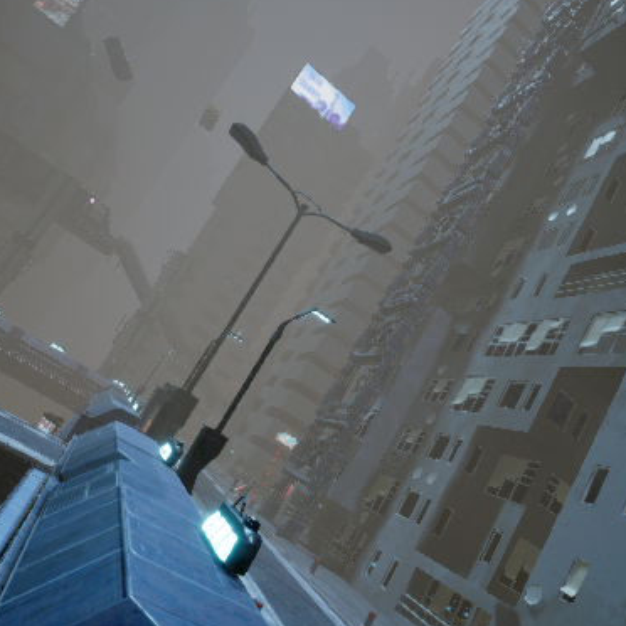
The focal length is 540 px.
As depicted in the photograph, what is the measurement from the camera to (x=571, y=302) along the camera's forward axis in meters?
23.1

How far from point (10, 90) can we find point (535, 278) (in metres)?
70.4

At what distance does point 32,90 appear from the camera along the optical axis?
71.6 m

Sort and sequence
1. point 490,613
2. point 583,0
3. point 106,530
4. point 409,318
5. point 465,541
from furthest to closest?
point 583,0 > point 409,318 > point 465,541 > point 490,613 > point 106,530

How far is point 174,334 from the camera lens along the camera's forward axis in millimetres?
62923

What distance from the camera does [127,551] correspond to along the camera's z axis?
147 inches

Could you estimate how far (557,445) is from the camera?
816 inches

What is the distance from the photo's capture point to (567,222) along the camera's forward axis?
27.1m

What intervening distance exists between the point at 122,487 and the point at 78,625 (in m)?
3.10

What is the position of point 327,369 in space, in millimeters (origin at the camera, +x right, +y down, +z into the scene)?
(1357, 5584, 50917)

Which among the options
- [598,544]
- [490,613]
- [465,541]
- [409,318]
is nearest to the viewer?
[598,544]

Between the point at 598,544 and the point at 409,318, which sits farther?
the point at 409,318

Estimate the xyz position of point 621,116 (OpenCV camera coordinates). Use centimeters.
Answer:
(1588, -986, 2911)

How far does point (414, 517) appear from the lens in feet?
74.5

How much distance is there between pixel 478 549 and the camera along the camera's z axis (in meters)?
20.5

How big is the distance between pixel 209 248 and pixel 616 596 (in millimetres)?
70523

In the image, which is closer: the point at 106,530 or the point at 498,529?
the point at 106,530

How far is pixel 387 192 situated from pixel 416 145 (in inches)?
260

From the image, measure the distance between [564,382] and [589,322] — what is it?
2.59 m

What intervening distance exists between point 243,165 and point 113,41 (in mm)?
29073

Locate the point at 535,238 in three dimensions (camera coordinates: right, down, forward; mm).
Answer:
(11645, -3736, 28790)

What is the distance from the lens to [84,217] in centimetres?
6099

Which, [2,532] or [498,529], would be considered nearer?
[2,532]
